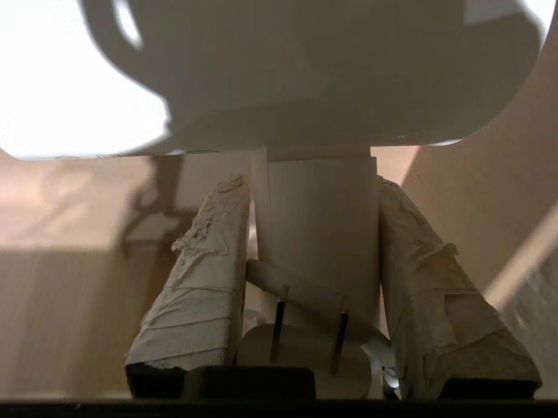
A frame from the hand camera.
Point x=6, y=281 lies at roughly 255 millimeters from the camera.
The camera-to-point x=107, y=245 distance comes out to 288 millimeters.
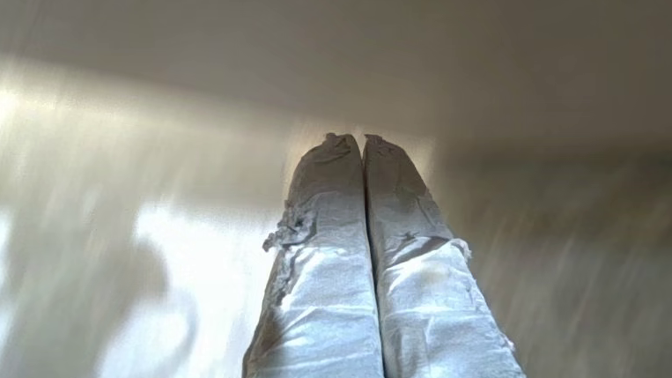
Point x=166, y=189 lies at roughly 491 millimeters from the camera.
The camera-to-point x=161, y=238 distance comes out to 489 millimeters.
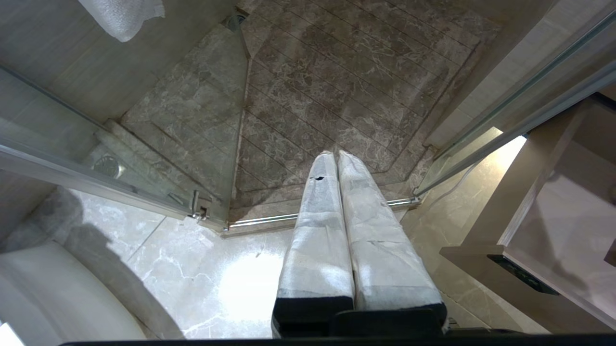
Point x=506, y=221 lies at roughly 548 millimeters from the camera.
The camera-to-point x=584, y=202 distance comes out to 671 millimeters.
